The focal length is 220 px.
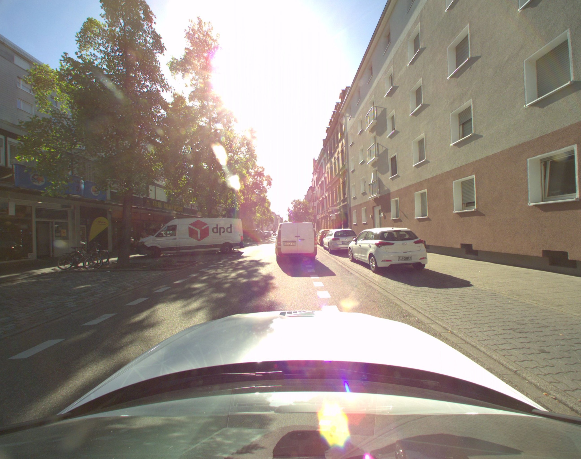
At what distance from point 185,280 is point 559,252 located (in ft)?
36.3

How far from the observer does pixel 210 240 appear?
1508cm

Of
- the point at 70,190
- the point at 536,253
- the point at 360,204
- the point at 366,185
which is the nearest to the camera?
the point at 536,253

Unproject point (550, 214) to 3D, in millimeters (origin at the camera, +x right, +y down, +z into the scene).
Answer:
(6880, -363, 5851)

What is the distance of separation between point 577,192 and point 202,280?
1026cm

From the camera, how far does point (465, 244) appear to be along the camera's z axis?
350 inches

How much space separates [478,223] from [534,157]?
8.43 feet

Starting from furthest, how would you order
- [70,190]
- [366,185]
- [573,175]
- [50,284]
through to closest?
[366,185] > [70,190] > [50,284] > [573,175]

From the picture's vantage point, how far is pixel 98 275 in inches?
328

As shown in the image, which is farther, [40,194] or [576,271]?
[40,194]

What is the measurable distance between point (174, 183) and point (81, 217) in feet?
21.3

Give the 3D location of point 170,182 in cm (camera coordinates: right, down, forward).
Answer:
(-1004, -362, 1751)

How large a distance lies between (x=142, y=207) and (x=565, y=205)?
23.0 meters

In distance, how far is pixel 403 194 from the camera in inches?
522

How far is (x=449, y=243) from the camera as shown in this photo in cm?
961

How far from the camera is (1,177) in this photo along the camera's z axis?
422 inches

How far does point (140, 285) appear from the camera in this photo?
22.2 feet

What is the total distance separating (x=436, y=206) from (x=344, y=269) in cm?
587

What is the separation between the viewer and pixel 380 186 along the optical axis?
16.4 m

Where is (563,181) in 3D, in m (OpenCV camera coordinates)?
(7.46, -1.29, 6.03)

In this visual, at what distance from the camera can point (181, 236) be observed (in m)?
14.3

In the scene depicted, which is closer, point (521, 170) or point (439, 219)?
point (521, 170)

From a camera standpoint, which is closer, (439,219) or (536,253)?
(536,253)
